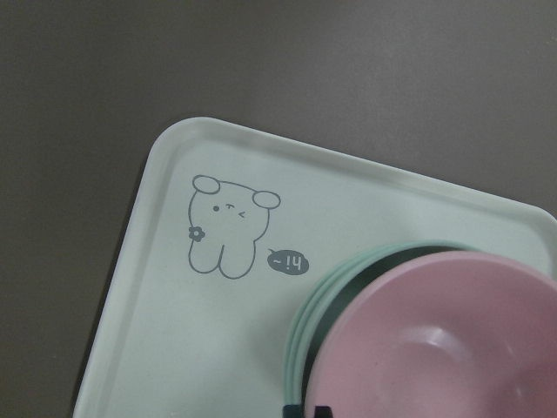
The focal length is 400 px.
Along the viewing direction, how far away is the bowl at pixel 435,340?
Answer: 0.219m
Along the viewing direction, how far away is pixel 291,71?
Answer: 0.290m
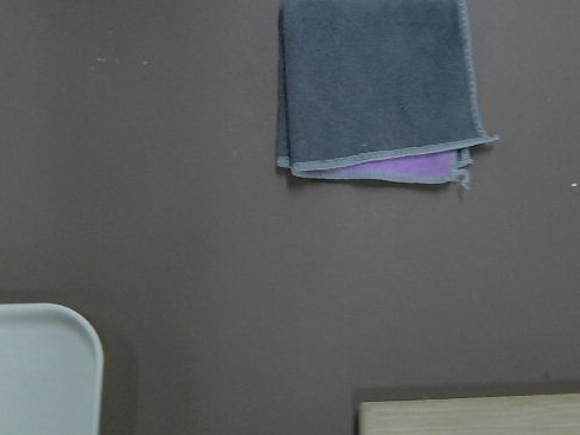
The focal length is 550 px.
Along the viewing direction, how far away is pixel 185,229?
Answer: 0.341m
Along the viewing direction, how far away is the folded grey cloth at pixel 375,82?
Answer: 0.347m
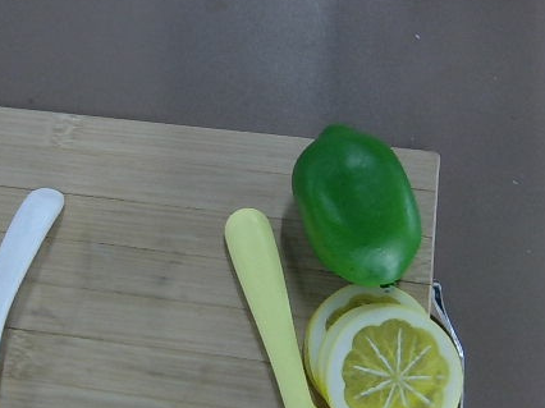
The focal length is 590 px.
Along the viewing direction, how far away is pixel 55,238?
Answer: 0.284m
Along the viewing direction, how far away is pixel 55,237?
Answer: 0.285m
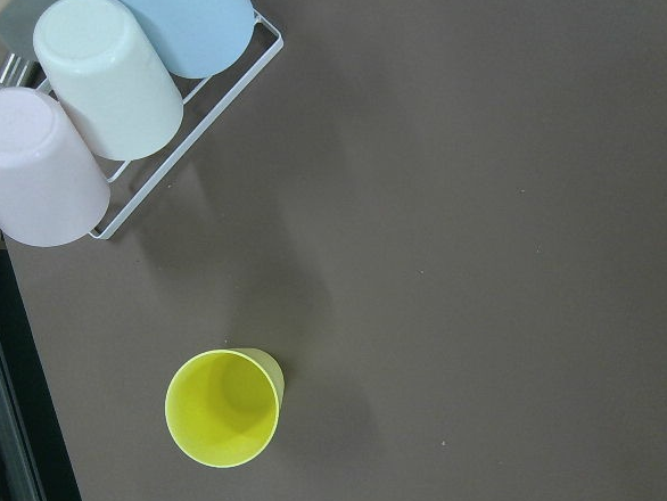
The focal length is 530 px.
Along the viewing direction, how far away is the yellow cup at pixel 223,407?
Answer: 0.412m
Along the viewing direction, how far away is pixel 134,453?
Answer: 0.428m
